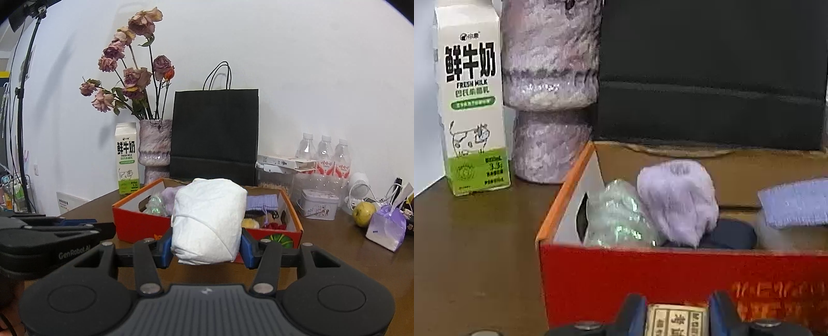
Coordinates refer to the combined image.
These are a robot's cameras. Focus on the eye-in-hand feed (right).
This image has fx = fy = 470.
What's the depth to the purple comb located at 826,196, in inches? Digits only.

13.8

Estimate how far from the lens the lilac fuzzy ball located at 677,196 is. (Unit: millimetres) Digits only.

338

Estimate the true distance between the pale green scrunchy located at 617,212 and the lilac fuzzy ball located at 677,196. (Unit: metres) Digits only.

0.056

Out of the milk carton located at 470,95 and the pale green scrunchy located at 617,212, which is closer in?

pale green scrunchy

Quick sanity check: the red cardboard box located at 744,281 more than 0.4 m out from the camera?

no

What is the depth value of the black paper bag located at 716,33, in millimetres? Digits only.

488

